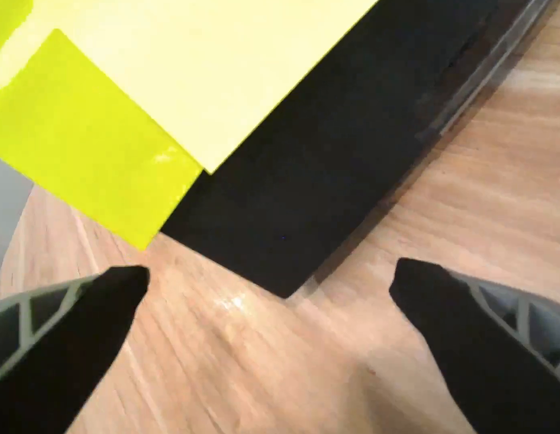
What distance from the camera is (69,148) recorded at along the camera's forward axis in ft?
0.327

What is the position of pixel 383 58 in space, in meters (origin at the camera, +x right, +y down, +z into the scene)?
(0.029, -0.043, 0.102)

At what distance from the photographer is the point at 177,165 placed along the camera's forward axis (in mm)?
102

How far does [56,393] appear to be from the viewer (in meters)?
0.075

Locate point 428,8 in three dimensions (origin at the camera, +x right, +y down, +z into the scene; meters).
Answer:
(0.040, -0.055, 0.097)

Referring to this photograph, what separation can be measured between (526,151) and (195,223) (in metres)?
0.100

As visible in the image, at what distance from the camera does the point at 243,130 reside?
0.095 meters

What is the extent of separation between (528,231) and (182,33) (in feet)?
0.338

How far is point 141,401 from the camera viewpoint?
0.692 feet

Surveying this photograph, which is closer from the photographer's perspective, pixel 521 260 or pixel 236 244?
pixel 521 260

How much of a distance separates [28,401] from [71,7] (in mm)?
87

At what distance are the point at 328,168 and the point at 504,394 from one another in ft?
0.235

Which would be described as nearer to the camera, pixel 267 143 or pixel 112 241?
pixel 267 143

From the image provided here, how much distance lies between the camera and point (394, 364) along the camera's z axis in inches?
4.66

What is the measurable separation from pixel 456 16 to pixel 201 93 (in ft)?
0.238

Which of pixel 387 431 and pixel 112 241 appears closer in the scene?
pixel 387 431

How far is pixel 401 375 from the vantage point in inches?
4.55

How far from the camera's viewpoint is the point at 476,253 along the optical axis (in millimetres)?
110

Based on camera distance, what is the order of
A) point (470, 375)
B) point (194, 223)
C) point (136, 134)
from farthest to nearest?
point (194, 223) → point (136, 134) → point (470, 375)

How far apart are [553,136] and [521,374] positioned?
72mm

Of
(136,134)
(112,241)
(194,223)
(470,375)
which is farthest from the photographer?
(112,241)

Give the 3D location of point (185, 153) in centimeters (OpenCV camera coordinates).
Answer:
(-2.5, -1.6, 10.1)

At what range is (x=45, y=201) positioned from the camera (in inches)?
23.83
